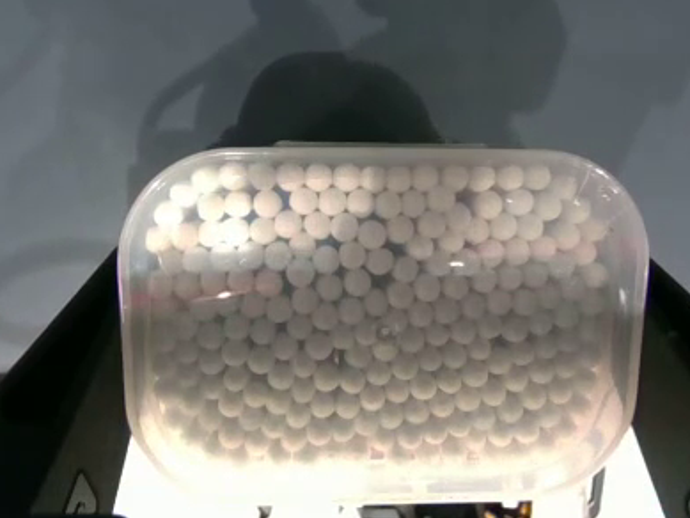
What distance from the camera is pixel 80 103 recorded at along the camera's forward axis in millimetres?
172

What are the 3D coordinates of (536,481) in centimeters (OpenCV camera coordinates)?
(3.3, 3.8, 9.9)

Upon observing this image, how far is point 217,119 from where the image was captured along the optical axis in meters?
0.175

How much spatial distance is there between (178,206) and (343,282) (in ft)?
0.093

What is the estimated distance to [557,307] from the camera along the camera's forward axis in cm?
9.7

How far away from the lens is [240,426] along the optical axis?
9.6 centimetres

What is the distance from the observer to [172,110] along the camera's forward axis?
174 millimetres

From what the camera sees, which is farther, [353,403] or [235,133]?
[235,133]

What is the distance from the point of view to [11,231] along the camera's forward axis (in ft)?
0.571

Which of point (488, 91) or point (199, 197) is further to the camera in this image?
point (488, 91)

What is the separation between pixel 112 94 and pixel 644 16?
157 millimetres

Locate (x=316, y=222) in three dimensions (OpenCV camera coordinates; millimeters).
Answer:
(-4, -6, 92)

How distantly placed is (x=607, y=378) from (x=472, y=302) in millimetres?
28

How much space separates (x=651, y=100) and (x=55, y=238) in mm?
183

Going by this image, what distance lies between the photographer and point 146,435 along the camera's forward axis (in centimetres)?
9.4

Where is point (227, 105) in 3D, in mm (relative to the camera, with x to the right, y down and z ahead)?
(-35, -46, 174)

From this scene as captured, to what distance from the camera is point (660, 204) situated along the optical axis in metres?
0.175

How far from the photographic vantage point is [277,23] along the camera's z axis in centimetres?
17.1

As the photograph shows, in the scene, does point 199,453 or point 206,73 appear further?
point 206,73

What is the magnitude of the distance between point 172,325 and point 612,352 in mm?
74

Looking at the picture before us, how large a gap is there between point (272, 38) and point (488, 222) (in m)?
0.107
